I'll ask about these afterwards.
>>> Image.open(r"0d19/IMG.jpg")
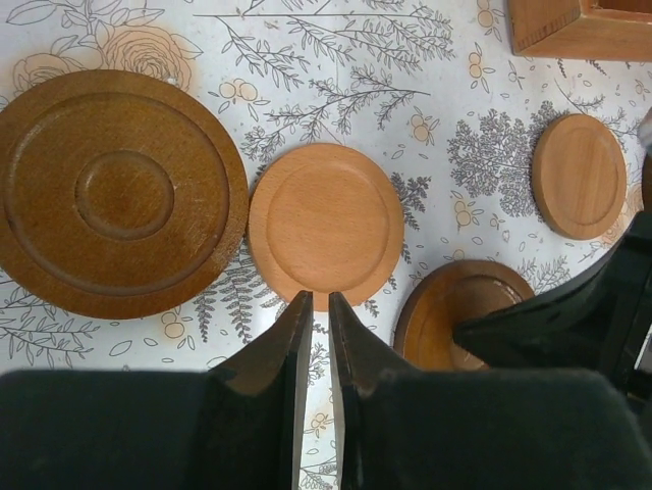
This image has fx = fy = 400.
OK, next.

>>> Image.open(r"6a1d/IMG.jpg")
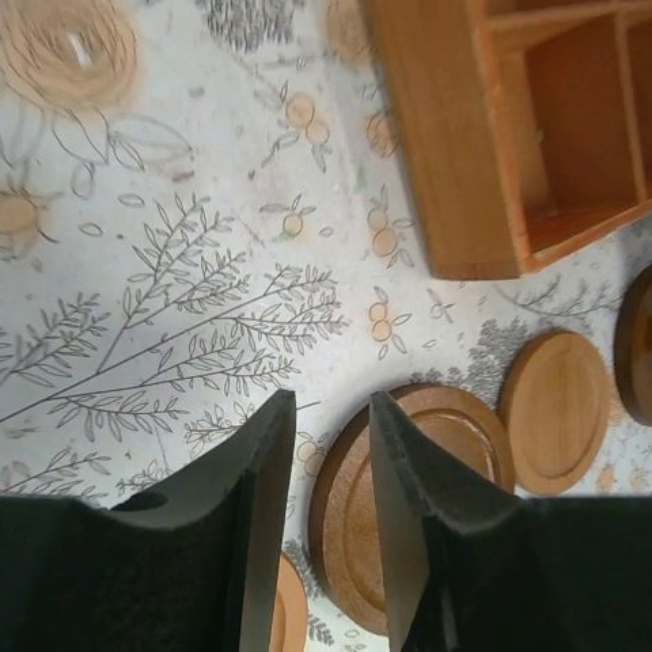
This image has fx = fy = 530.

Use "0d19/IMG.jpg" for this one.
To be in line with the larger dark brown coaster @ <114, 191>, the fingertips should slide 9.1 cm to the left.
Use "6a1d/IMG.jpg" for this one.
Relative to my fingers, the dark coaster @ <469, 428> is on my right.
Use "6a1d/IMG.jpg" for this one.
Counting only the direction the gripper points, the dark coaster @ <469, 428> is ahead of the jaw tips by 3.9 cm.
